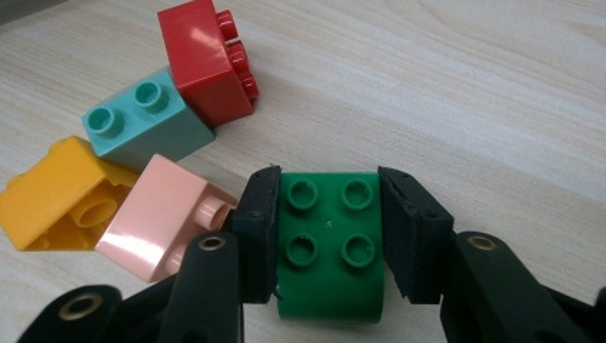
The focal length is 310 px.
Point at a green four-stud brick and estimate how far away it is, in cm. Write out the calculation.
Position in the image: (329, 250)
Edge pixels: (330, 173), (330, 319)
Apparent size = 319 - 173 = 146 px
True size: about 4.0 cm
Distance from the camera = focal length * true size / apparent size = 310 * 4.0 / 146 = 8.5 cm
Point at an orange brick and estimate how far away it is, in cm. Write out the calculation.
Position in the image: (57, 195)
Edge pixels: (27, 251), (91, 151)
Apparent size = sqrt((91 - 27)^2 + (251 - 151)^2) = 119 px
True size: about 3.4 cm
Distance from the camera = focal length * true size / apparent size = 310 * 3.4 / 119 = 8.9 cm
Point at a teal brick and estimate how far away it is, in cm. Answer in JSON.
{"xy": [145, 125], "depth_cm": 9.8}
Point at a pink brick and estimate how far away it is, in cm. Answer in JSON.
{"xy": [162, 217], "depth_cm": 8.7}
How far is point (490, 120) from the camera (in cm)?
12.0
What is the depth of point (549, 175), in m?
0.11
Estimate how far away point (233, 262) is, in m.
0.06
